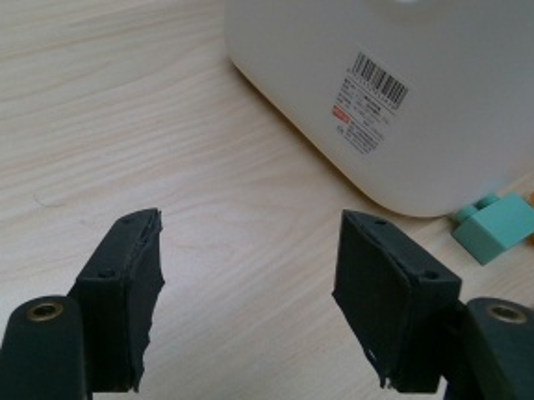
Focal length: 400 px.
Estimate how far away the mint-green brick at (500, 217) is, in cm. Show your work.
Physical span ≈ 3.4 cm
Edges: (462, 243), (524, 202)
Apparent span = √((524 - 462)² + (243 - 202)²) = 74 px
Depth = focal length × physical span / apparent span = 400 × 3.4 / 74 = 18.4 cm
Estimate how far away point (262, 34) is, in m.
0.195
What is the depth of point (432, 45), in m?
0.125
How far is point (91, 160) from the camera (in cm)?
19.2
